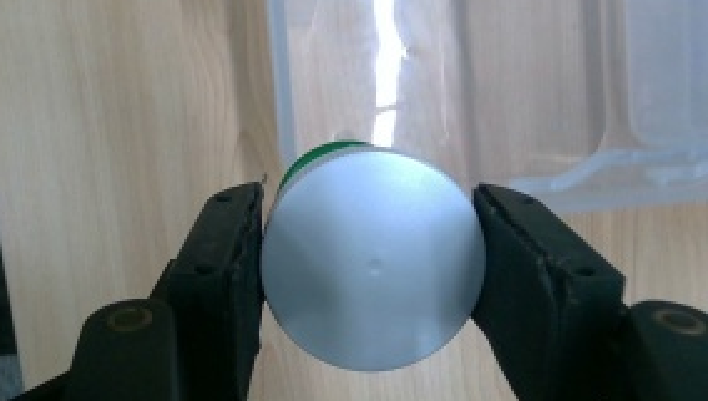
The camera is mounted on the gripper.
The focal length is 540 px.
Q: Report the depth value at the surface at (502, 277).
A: 89 mm
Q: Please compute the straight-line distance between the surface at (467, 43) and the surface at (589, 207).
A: 115 mm
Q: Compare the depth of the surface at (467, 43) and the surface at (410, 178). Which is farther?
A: the surface at (467, 43)
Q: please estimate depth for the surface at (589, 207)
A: 313 mm
